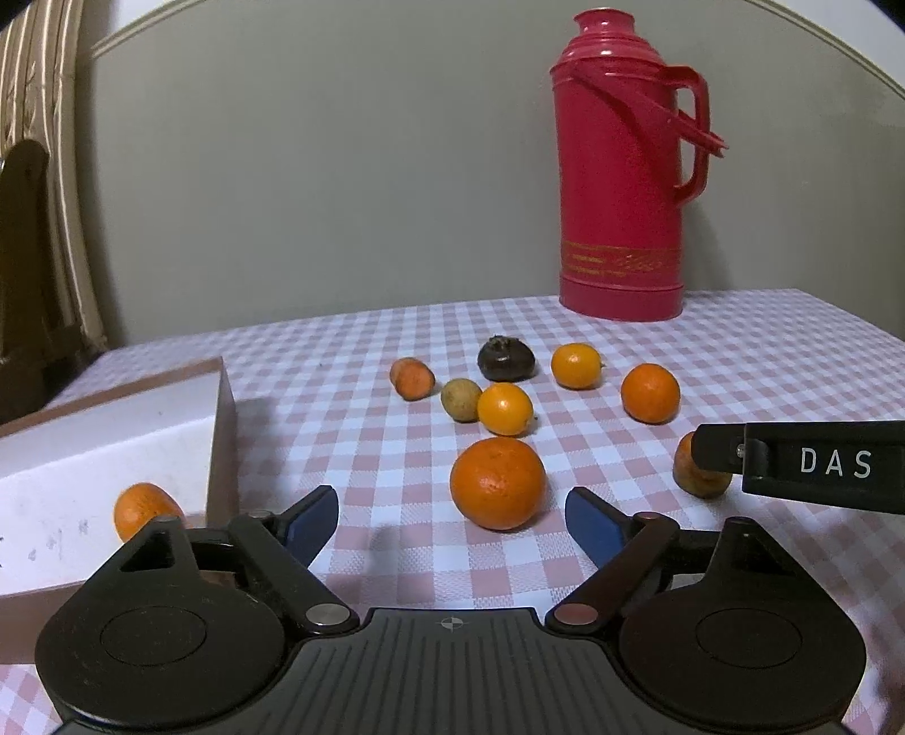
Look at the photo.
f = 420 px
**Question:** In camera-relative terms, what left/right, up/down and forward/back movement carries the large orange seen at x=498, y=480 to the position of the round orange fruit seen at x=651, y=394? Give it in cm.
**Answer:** 10 centimeters to the right, 3 centimeters up and 7 centimeters forward.

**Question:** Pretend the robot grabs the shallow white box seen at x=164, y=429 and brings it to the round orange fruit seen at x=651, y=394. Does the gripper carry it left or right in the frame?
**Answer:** Right.

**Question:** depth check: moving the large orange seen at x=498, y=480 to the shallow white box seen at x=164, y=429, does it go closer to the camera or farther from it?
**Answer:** Farther.

